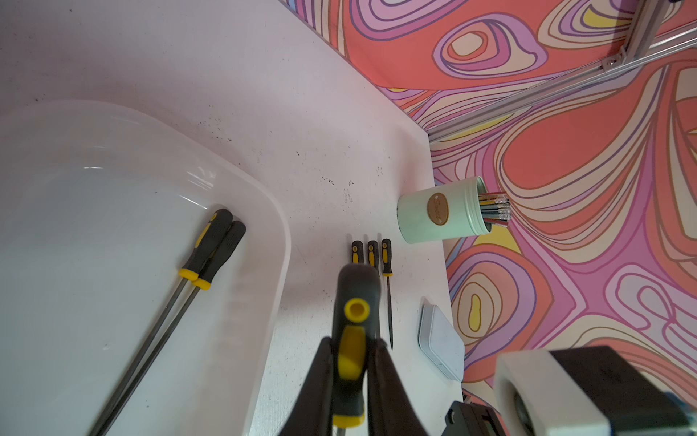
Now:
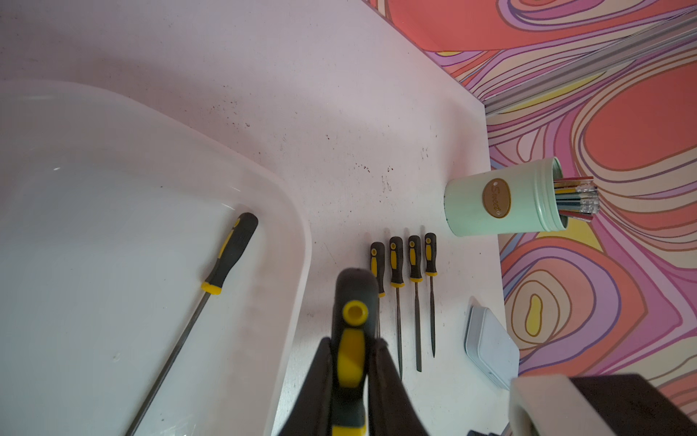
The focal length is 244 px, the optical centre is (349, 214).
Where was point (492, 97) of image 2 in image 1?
[434, 127]
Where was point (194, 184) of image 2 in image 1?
[184, 187]
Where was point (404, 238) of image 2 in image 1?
[364, 242]
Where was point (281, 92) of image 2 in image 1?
[258, 113]
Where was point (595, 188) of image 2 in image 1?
[508, 200]
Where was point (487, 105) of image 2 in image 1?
[430, 133]
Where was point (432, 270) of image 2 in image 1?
[389, 271]
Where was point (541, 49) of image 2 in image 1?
[467, 93]
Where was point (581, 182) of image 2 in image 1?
[498, 196]
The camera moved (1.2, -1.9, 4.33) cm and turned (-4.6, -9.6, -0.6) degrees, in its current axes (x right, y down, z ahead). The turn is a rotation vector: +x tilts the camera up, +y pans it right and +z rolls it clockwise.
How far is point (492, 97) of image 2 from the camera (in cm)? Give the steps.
Match in image 1: (434, 127)
Lens distortion: small
Without the rotation = (434, 127) rotated by (4.6, 9.6, 0.6) degrees = (488, 97)
Shift in x = 488 - 492 = -4 px, too small to triangulate
Depth ~ 65.1 cm
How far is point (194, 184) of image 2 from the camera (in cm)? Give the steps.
Match in image 1: (184, 187)
Lens distortion: small
Without the rotation = (184, 187) rotated by (4.6, 9.6, 0.6) degrees = (237, 169)
Shift in x = 237 - 194 = 43 px
Pixels from centre = 237 - 349 = -112 px
Depth = (focal length * move right - pixels from centre * move ahead) / shift = (244 * 1.2 - (-112) * 4.33) / 43 = (292.8 - (-484.96)) / 43 = 777.76 / 43 = 18.1 cm
